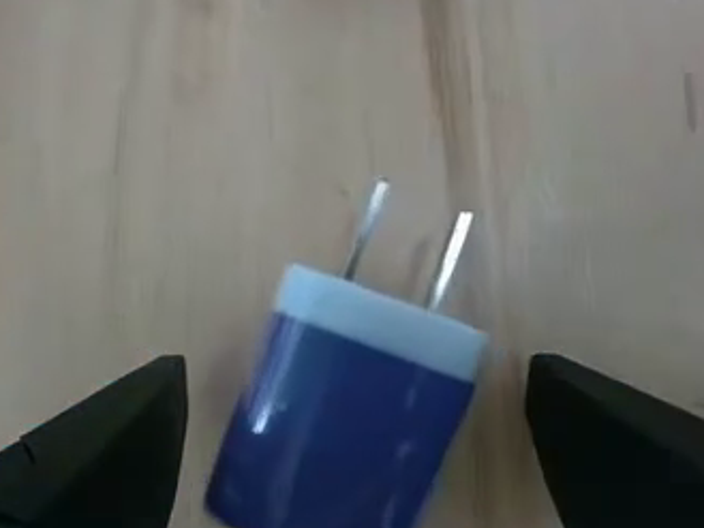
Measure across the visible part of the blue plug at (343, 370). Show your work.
Physical size ~ 2.6 cm
Opposite edges: (265, 342), (466, 415)
Apparent size = sqrt((466 - 265)**2 + (415 - 342)**2) = 214 px
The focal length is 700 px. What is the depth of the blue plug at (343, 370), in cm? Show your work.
Depth = focal length * physical size / apparent size = 700 * 2.6 / 214 = 8.5 cm
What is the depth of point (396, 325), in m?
0.082
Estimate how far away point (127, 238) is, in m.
0.113
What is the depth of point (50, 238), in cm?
11.4
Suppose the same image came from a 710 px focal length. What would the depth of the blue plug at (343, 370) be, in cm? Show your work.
Depth = focal length * physical size / apparent size = 710 * 2.6 / 214 = 8.6 cm
